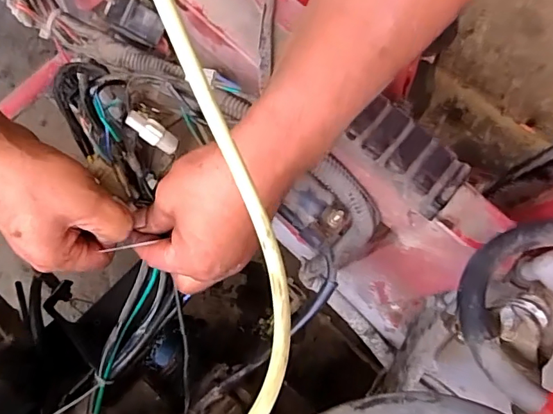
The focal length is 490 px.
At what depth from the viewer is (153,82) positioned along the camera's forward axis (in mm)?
380

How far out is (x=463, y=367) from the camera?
46.8cm

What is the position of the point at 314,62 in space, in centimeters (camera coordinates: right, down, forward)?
(1.8, -7.6, 27.3)

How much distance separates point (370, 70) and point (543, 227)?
141 mm

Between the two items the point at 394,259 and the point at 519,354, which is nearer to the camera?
the point at 519,354

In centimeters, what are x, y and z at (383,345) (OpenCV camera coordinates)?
(12.5, 16.9, 61.7)

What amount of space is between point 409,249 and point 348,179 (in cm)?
8.3

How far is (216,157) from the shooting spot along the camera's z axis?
29.7 centimetres

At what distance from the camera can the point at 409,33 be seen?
0.268m

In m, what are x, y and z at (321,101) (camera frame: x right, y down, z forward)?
(0.022, -0.056, 0.276)

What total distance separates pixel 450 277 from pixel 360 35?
23.5cm

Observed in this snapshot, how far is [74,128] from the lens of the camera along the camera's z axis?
35.5 cm

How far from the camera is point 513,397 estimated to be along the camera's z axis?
277mm

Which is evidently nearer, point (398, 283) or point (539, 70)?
point (398, 283)

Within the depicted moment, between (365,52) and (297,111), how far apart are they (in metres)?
0.044

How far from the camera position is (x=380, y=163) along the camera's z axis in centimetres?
36.6

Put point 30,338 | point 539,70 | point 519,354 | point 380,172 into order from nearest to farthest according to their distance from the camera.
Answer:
1. point 519,354
2. point 380,172
3. point 30,338
4. point 539,70

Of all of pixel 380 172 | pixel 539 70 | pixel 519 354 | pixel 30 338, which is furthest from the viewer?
pixel 539 70

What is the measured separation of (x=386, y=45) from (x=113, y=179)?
203mm

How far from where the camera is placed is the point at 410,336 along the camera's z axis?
57.1 cm

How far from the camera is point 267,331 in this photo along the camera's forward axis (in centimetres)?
82.8

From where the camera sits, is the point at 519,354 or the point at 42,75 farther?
the point at 42,75
